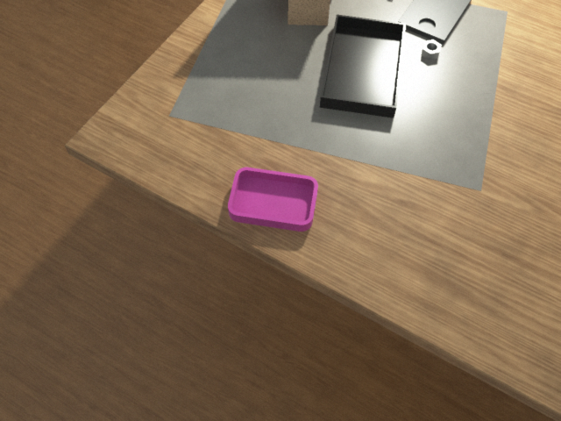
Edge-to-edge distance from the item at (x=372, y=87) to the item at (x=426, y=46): 3.7 cm
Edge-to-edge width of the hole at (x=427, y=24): 3.3 cm
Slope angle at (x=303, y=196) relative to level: 0°
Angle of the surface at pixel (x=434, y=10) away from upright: 90°
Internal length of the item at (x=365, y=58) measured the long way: 20.1 cm
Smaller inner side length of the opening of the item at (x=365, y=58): 12.5 cm
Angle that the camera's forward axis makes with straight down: 30°
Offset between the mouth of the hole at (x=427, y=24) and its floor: 0.7 cm
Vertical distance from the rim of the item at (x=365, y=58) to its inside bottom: 2.4 cm
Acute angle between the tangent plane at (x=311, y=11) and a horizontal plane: 90°
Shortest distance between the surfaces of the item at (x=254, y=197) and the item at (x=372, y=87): 16.1 cm
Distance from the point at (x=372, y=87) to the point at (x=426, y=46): 14.2 cm
